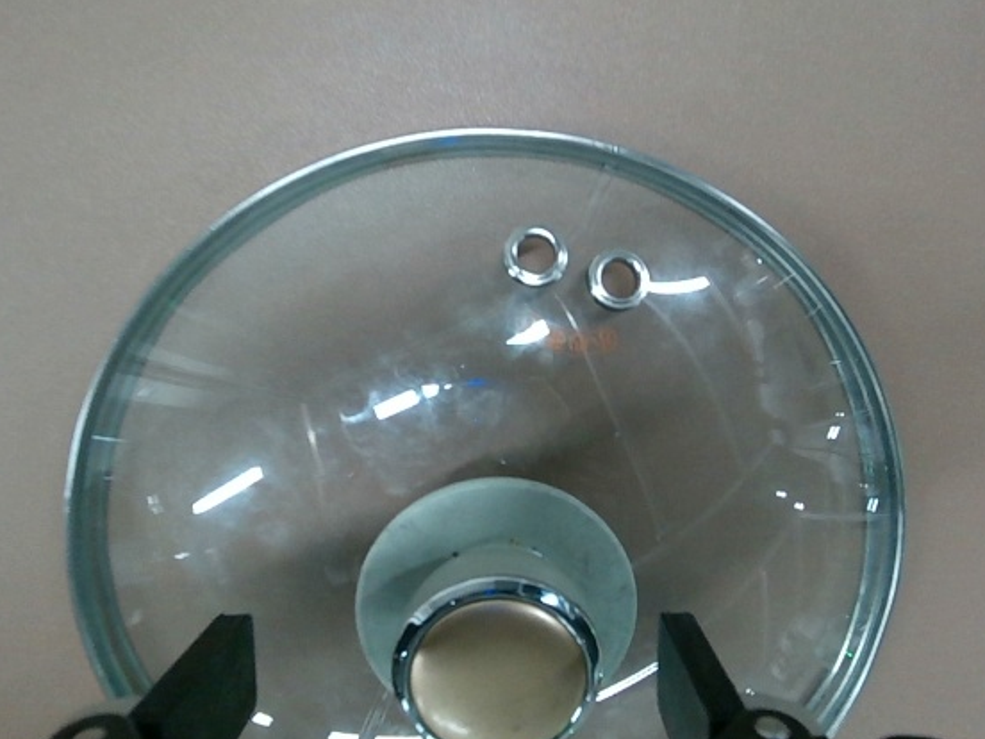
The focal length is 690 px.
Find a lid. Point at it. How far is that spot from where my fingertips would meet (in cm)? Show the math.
Where the fingertips would meet: at (458, 629), depth ≈ 16.4 cm
Lid: at (434, 311), depth ≈ 19.2 cm
Ahead = object depth − fingertip depth = 19.2 − 16.4 = 2.8 cm
Right of the fingertips ≈ -0.8 cm
Down from the fingertips ≈ -7.8 cm
Straight-line distance = √(ahead² + right² + down²) = √(2.8² + (-0.8)² + (-7.8)²) = 8.3 cm
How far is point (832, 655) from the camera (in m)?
0.216
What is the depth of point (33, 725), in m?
0.213
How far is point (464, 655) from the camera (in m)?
0.145
